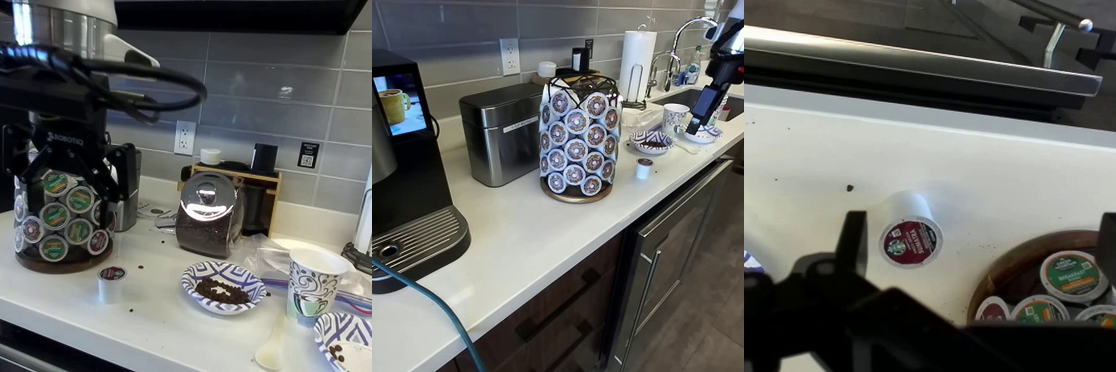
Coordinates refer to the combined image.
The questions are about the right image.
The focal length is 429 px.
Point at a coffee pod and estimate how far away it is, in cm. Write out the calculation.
Pixel: (911, 240)
Edges: (888, 198), (923, 265)
Size in the image = sqrt((923 - 888)^2 + (265 - 198)^2) = 76 px
True size ≈ 6.0 cm
Depth = focal length * true size / size in the image = 429 * 6.0 / 76 = 33.9 cm
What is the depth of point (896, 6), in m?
0.936
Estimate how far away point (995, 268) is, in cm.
38.7
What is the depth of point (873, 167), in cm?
33.6
